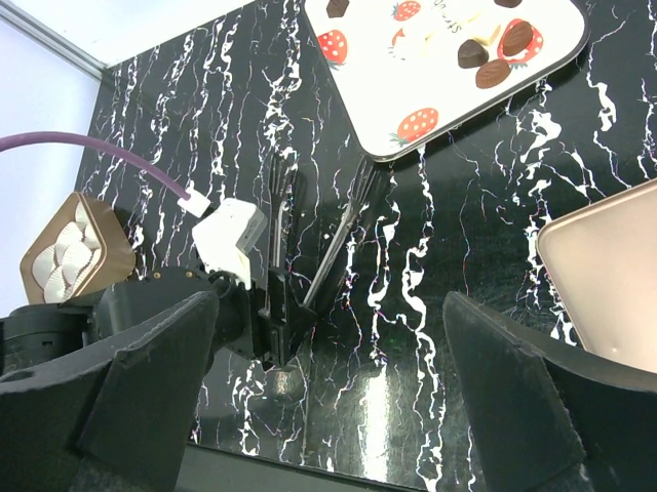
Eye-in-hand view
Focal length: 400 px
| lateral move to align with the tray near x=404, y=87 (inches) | 3.6 to the right |
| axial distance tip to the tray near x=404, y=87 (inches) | 15.1 |
